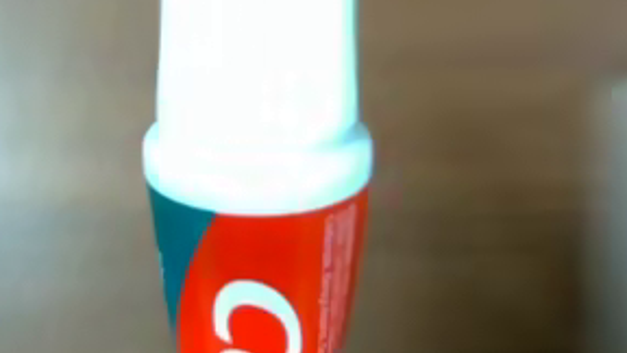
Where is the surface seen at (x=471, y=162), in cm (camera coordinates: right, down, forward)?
(5.4, -0.5, 24.9)

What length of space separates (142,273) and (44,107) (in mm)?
66

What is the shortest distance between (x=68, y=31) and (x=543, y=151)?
0.169m

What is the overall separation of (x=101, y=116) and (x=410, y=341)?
0.132m

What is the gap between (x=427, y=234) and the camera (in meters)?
0.248

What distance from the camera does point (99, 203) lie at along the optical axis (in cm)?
23.7

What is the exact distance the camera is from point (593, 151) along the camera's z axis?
0.253 metres

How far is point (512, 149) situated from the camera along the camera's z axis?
0.822ft

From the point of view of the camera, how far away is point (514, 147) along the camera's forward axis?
0.823ft

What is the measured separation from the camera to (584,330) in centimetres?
25.3

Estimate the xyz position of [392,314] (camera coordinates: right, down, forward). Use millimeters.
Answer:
(27, 48, 247)

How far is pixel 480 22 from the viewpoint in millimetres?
250

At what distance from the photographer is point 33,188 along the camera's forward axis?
235 mm

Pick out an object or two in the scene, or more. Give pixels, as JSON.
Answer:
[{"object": "toothpaste tube", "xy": [257, 336]}]

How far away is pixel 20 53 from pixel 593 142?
200 mm
